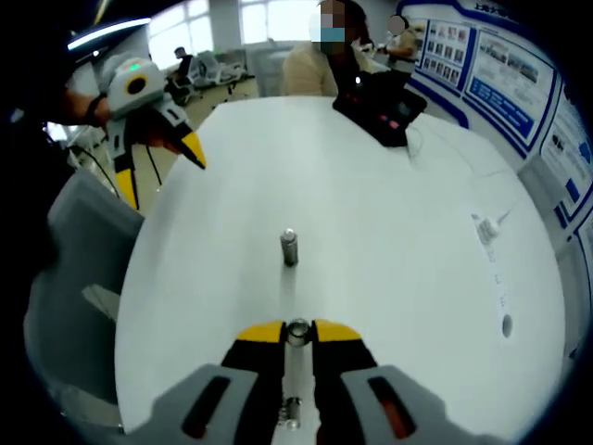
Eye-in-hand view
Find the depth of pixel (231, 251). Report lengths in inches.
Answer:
8.8 in
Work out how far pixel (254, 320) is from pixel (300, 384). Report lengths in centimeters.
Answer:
8.2 cm
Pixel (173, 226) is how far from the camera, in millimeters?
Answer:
242 mm
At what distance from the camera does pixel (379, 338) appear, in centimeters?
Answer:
16.7 cm
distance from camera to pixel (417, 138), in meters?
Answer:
0.388 m
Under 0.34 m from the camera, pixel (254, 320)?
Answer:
Yes
